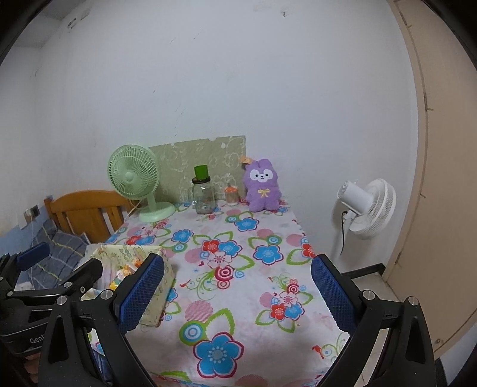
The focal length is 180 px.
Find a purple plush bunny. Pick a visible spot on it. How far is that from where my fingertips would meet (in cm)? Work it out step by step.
Where the fingertips would meet: pixel (238, 254), depth ≈ 12.9 cm
Purple plush bunny: pixel (262, 185), depth ≈ 69.6 cm
Forward = object depth - fingertip depth = 69.6 - 12.9 = 56.7 cm
Right of the fingertips ≈ 9.7 cm
Down from the fingertips ≈ -10.7 cm
Straight-line distance = √(forward² + right² + down²) = √(56.7² + 9.7² + (-10.7)²) = 58.5 cm
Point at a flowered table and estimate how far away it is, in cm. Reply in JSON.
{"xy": [238, 267], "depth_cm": 43.6}
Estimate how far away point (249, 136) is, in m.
0.74
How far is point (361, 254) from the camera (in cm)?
100.5
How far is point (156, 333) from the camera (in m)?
0.26
